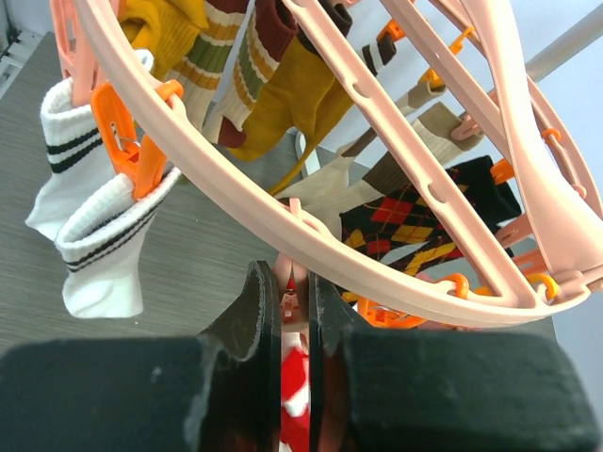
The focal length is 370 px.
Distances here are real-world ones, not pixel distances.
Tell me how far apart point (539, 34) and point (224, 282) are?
536 millimetres

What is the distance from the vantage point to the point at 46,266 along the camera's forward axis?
427 mm

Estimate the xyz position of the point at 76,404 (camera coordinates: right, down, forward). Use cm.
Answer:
(-1.9, 1.5, 3.1)

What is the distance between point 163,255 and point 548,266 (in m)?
0.44

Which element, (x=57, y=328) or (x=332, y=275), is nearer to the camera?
(x=332, y=275)

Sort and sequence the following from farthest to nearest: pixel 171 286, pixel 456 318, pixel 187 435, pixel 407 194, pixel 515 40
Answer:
pixel 171 286 > pixel 407 194 > pixel 515 40 > pixel 456 318 > pixel 187 435

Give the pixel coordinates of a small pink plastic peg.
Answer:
[292,303]

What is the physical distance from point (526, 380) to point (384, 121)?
15.8 centimetres

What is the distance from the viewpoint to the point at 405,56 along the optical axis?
543 millimetres

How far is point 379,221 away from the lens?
17.30 inches

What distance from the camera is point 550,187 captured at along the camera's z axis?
0.603 feet

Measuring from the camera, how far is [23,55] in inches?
20.52

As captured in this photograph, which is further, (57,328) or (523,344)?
(57,328)

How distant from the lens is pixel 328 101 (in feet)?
1.35

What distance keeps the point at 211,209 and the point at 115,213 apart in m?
0.37

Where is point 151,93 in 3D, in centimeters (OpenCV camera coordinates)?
(-4.2, -3.8, 10.3)

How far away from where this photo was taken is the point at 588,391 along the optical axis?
0.77m

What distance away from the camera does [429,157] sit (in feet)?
0.56

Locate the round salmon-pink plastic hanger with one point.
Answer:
(244,179)
